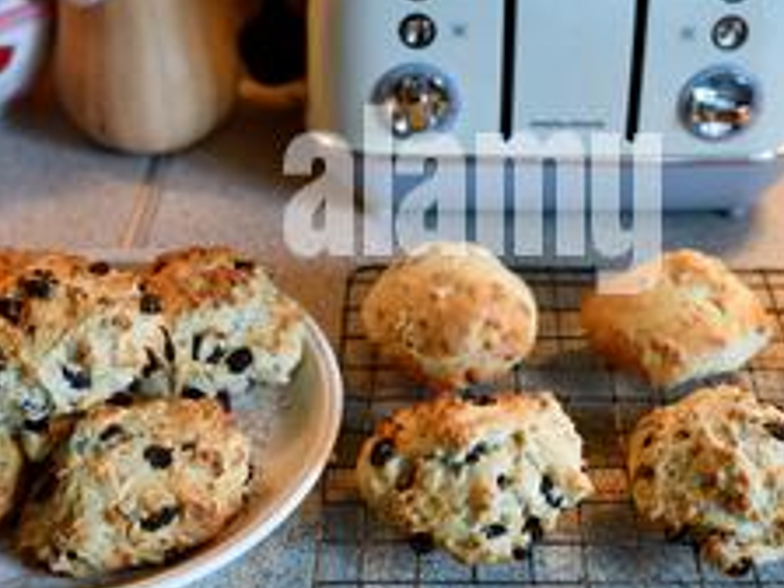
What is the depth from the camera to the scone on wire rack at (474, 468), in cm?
65.3
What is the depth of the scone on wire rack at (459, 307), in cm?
74.8
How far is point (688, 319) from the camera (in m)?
0.77
